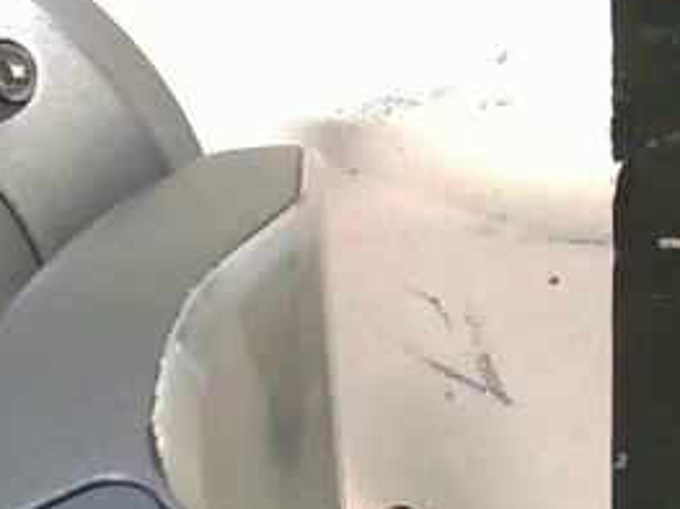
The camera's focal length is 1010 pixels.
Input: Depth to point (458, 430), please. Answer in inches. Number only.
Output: 7
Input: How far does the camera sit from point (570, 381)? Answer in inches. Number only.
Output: 7
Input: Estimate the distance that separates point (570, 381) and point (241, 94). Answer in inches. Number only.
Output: 3
